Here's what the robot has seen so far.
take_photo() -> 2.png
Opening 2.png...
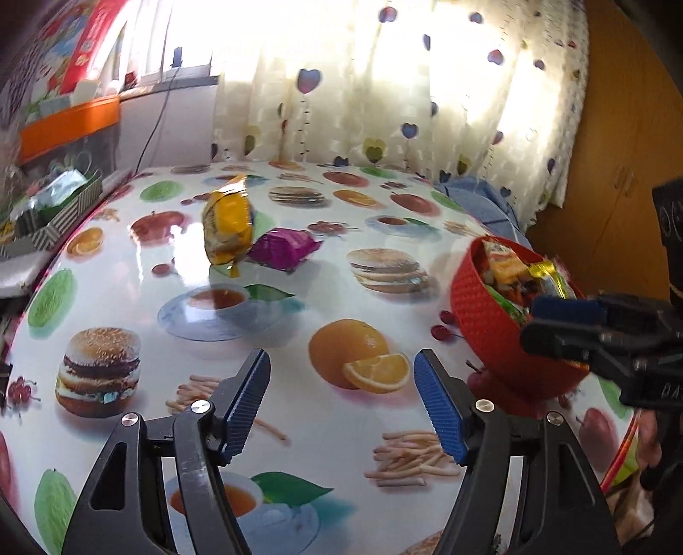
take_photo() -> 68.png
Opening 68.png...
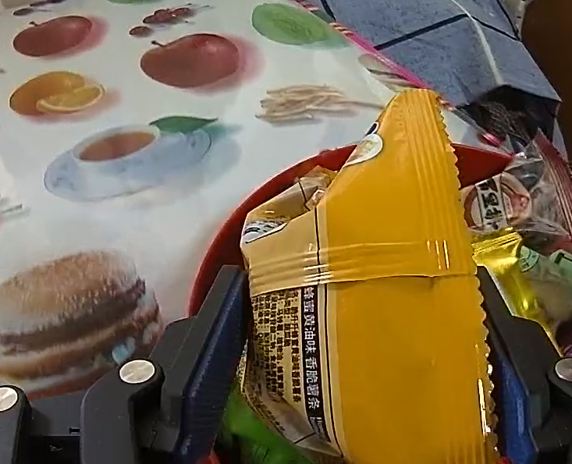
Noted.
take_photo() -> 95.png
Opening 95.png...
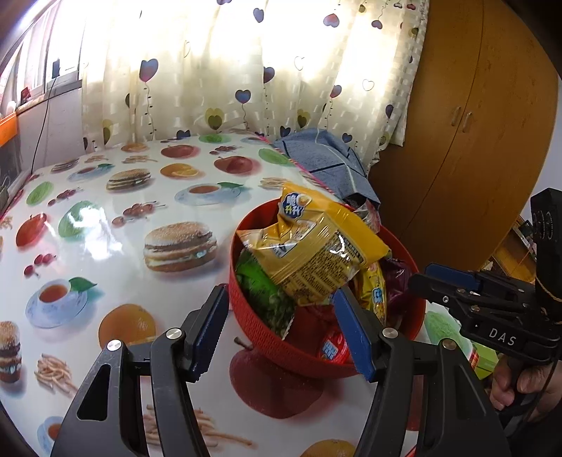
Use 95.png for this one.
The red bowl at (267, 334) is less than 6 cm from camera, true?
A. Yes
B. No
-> B
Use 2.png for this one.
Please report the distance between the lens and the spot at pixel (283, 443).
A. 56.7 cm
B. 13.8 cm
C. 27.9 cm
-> B
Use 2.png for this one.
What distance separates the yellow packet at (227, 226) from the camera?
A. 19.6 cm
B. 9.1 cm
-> A
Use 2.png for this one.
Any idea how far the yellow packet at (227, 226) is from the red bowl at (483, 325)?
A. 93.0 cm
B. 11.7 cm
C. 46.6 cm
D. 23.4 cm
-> D
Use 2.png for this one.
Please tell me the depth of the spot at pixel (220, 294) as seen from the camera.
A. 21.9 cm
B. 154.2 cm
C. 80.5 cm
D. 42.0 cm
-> A
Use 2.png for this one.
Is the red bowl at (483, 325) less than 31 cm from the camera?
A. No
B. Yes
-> B
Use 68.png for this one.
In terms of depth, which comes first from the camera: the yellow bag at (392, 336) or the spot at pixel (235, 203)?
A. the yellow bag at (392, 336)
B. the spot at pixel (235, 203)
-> A
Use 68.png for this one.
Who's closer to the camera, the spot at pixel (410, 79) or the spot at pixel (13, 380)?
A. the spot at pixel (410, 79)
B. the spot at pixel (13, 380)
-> B
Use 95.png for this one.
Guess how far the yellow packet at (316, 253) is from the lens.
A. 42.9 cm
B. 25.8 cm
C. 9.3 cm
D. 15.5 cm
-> D
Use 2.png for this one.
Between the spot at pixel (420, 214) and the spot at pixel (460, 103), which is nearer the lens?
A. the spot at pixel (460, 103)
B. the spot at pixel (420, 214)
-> B
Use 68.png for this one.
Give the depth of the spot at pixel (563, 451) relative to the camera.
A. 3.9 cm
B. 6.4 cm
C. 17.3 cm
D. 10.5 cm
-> B
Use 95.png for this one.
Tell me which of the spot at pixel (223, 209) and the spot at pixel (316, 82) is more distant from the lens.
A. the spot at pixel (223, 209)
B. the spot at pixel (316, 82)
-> B
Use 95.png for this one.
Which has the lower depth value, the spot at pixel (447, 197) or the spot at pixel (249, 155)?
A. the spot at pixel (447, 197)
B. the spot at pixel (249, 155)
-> B
